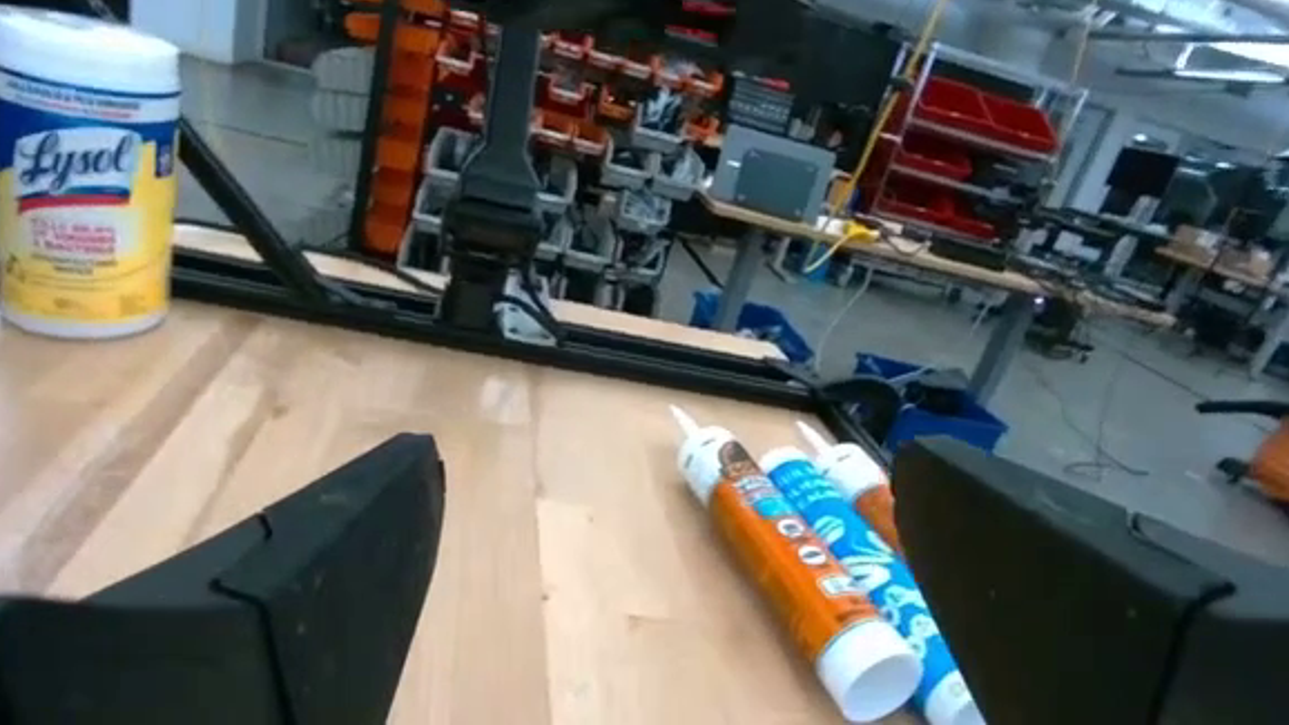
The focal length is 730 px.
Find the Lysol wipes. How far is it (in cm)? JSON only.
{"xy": [88, 172], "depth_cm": 47.1}
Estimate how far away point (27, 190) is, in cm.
46.6
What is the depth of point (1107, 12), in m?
4.628
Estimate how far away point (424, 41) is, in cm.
244.2
